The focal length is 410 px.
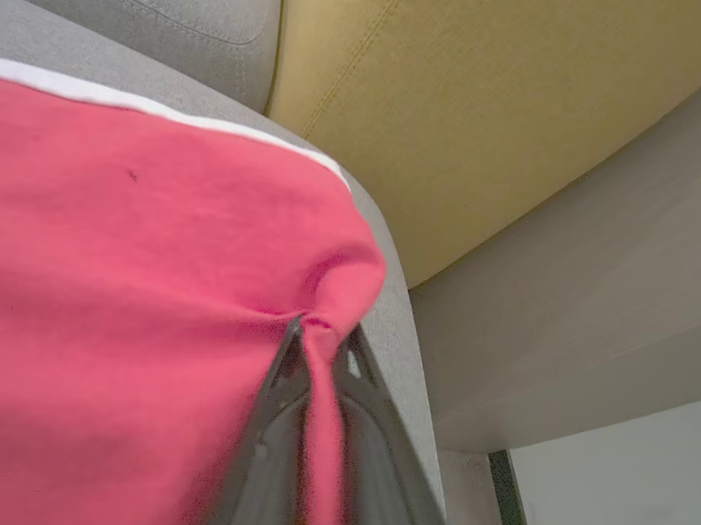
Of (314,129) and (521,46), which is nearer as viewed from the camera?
(521,46)

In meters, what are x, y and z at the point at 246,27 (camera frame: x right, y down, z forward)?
(-0.106, -0.237, 0.424)

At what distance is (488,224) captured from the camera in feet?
1.630

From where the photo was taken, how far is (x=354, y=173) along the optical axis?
0.424 metres

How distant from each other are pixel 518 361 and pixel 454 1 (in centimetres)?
38.0

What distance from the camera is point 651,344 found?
0.399 m

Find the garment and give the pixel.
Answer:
[33, 293]

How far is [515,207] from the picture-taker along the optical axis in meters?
0.478

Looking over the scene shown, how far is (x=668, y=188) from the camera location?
0.423m

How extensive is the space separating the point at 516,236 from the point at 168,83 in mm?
440

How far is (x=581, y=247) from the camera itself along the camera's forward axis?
47.8cm

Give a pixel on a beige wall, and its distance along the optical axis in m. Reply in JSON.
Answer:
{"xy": [661, 252], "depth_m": 0.413}

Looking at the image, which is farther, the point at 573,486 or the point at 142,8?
the point at 573,486

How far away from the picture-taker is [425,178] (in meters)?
0.430

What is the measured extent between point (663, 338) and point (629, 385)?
0.406ft

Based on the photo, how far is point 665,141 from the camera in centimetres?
43.6

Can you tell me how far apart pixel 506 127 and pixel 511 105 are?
0.075ft

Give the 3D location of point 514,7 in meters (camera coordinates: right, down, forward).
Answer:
(0.118, -0.185, 0.319)
